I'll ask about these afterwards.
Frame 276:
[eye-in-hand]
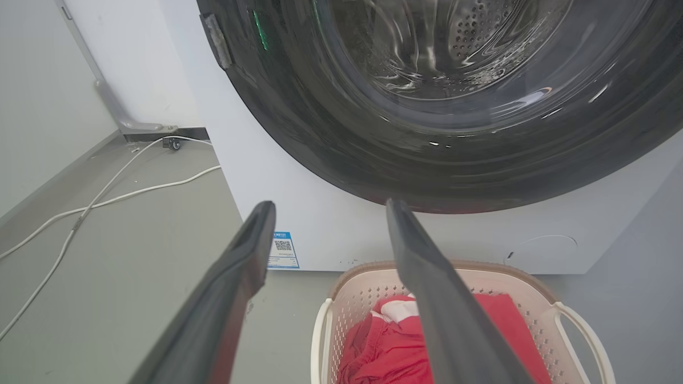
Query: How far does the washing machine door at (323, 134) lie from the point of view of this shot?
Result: 31.0 cm
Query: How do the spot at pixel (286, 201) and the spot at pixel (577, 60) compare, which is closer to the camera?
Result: the spot at pixel (577, 60)
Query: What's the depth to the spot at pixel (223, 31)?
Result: 24.5 cm
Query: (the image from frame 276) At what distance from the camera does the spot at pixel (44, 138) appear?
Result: 76.9 cm
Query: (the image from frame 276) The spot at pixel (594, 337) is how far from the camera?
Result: 28.8 cm
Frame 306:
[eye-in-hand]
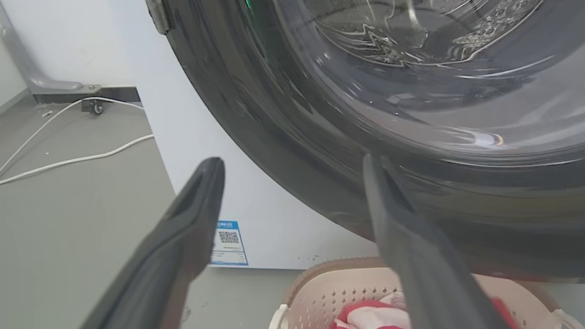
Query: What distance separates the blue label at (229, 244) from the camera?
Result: 53.5 cm
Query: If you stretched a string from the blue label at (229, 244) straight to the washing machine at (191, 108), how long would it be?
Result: 23.6 cm
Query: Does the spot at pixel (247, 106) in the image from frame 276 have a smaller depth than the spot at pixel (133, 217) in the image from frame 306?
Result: yes
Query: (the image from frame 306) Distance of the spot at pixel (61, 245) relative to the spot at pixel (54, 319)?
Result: 16.1 cm
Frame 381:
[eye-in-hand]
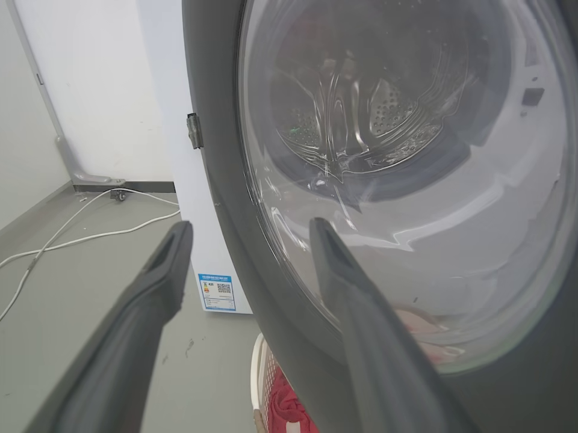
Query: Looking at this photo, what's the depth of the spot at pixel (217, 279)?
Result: 59.4 cm
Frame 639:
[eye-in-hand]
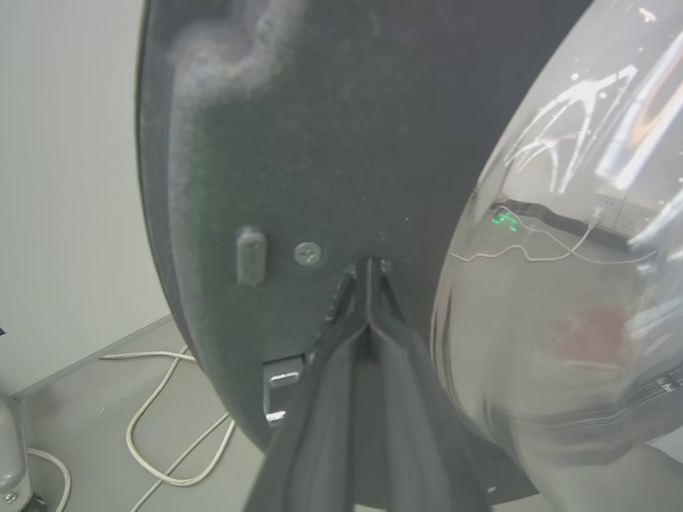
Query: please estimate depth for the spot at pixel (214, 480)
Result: 58.9 cm
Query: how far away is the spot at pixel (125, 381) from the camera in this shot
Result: 78.6 cm
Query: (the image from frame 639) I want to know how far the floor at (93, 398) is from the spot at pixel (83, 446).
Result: 10.6 cm
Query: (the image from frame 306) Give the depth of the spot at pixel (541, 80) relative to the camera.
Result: 33.6 cm
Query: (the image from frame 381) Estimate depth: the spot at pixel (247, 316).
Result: 68.3 cm
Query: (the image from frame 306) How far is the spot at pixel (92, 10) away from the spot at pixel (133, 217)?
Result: 59.4 cm
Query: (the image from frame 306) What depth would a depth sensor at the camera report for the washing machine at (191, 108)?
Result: 38.1 cm
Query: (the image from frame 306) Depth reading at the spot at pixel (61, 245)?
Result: 69.6 cm
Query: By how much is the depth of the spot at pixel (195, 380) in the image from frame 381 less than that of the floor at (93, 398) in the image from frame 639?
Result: 19.8 cm
